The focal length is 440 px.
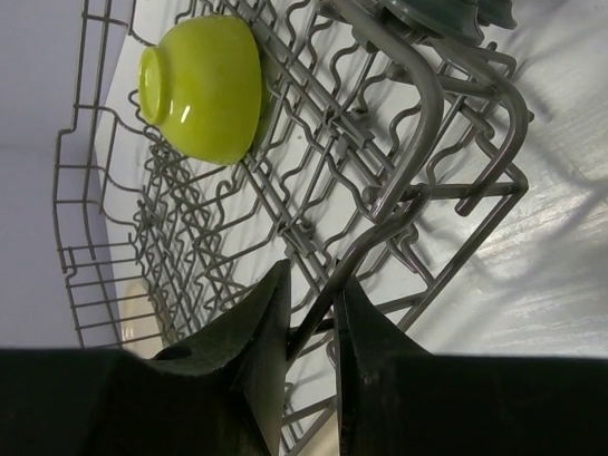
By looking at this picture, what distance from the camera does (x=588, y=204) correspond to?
0.143 metres

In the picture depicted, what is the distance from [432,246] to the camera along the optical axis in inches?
7.84

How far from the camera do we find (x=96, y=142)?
83.7 centimetres

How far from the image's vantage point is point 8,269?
74.3 centimetres

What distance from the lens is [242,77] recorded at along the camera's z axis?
0.292m

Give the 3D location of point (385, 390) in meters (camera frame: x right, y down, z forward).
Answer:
(0.006, 0.012, 0.033)

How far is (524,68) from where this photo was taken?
0.157 m

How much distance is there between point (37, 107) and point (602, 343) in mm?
826

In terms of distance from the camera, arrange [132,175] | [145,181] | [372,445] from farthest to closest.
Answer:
[132,175] > [145,181] > [372,445]

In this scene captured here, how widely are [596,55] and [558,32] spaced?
0.054 feet

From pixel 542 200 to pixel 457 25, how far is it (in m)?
0.083

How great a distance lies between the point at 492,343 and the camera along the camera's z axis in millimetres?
177

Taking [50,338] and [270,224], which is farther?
[50,338]

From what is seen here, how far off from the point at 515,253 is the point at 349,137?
4.34 inches

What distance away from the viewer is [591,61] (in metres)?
0.139

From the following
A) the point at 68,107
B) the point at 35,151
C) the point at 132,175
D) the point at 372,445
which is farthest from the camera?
the point at 35,151

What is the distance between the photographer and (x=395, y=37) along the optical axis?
98 millimetres

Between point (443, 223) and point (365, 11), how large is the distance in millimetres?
113

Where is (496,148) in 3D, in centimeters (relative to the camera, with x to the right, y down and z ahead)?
(7.5, -3.1, 16.5)

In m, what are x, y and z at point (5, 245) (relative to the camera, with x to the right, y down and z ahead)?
(-0.497, 0.030, 0.752)

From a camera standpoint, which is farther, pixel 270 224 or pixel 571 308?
pixel 270 224

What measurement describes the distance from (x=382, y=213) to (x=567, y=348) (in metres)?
0.100

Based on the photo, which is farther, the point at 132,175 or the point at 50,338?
the point at 50,338
